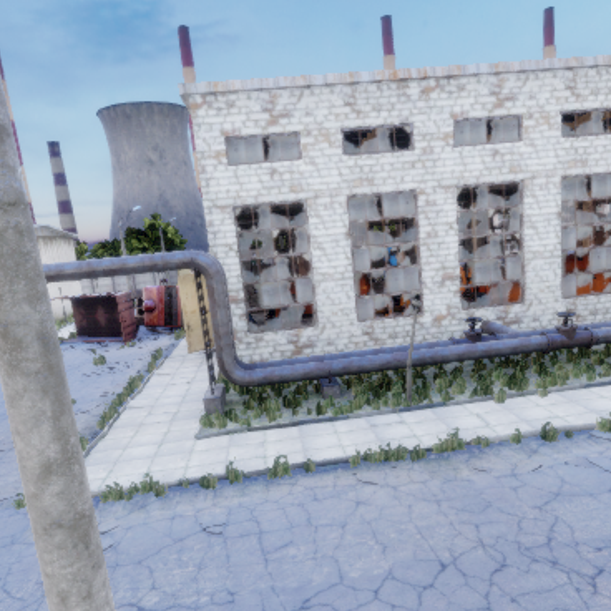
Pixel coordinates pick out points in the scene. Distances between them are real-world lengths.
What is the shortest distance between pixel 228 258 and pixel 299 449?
991 cm

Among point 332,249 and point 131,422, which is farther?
point 332,249

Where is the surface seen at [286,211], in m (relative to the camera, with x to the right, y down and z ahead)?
(-1.31, -6.54, 38.47)

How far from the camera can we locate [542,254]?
22.4 m

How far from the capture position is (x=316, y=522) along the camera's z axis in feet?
32.8

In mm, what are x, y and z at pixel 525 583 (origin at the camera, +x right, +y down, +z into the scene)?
(3307, 4185, 7564)

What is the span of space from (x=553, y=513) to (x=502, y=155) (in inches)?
641

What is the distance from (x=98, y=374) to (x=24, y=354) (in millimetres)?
23877

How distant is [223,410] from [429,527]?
31.5ft

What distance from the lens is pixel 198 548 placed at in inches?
375

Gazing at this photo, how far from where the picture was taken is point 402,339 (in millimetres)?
22336

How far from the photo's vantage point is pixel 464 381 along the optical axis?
1713 cm

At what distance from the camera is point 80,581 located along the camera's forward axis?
11.7ft

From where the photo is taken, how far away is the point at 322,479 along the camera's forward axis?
38.8 ft

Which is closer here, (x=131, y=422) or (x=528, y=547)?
(x=528, y=547)

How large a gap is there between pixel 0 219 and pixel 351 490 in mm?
9446

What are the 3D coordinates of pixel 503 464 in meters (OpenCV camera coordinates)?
(4.45, 3.57, 11.51)

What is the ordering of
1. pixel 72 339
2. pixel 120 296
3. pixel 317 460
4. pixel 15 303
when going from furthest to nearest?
pixel 72 339 → pixel 120 296 → pixel 317 460 → pixel 15 303

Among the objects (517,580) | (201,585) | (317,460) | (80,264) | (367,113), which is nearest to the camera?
(517,580)

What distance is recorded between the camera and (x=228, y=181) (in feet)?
69.2

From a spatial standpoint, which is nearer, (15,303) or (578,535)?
(15,303)

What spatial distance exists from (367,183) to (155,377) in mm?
12446

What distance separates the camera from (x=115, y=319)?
3663 cm
